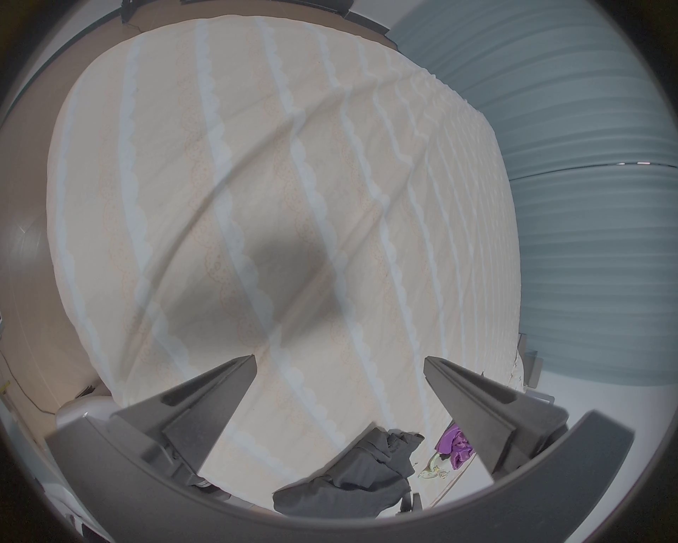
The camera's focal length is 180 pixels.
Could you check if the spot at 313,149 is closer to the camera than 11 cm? no
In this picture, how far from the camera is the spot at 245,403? From where the picture was taken, the spot at 245,403 is about 12.6 cm away.
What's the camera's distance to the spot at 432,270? The spot at 432,270 lies at roughly 25.0 cm from the camera.
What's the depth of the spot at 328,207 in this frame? Looking through the camera, the spot at 328,207 is about 16.3 cm away.
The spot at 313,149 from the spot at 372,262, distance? The Euclidean distance from the spot at 313,149 to the spot at 372,262 measures 12.8 cm.
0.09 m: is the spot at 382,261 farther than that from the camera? yes
